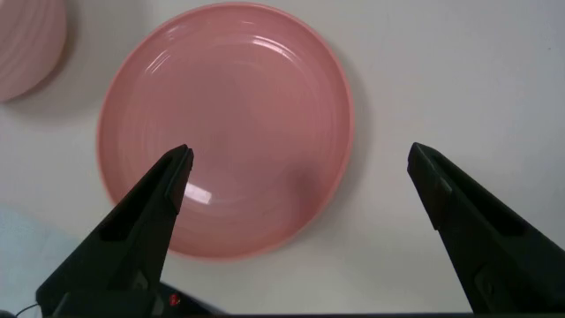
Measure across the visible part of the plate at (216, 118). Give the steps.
True span ≈ 17.3 cm
Endpoints: (136, 49), (322, 209)
Span in the image = sqrt((322 - 136)^2 + (209 - 49)^2) = 245 px
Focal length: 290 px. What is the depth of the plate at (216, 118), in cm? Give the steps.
Distance = focal length * true span / span in the image = 290 * 17.3 / 245 = 20.5 cm
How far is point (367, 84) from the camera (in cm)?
19.7
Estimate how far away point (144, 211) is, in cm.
9.3
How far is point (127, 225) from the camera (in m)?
0.094
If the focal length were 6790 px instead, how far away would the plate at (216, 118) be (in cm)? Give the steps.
Distance = focal length * true span / span in the image = 6790 * 17.3 / 245 = 479.5 cm
